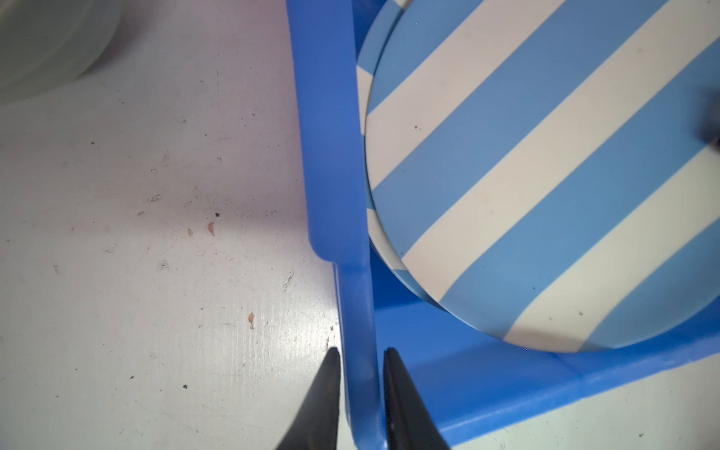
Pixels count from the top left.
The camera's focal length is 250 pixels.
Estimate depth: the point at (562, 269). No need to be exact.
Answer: about 126 mm
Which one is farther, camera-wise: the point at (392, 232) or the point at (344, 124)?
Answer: the point at (392, 232)
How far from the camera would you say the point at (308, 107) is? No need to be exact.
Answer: about 77 mm
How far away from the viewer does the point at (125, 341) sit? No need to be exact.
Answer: about 156 mm
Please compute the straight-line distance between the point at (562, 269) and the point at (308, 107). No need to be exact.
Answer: about 138 mm
